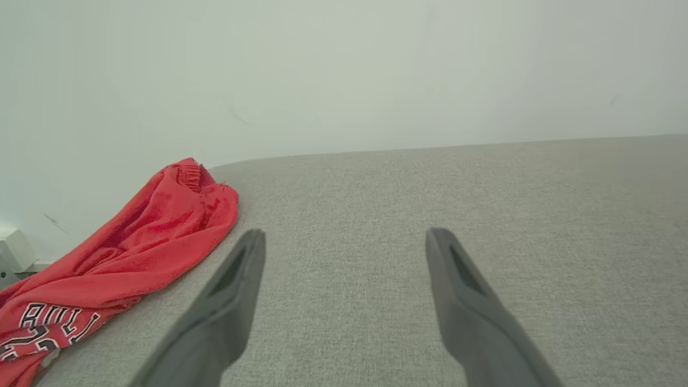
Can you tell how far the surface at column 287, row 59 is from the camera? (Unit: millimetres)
~645 mm
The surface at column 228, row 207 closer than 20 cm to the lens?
nope
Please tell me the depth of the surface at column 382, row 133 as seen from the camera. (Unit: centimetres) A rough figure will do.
~67 cm
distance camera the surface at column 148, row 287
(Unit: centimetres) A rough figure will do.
~29 cm
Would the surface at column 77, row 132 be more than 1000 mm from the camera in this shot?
nope
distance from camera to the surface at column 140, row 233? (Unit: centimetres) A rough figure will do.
~35 cm
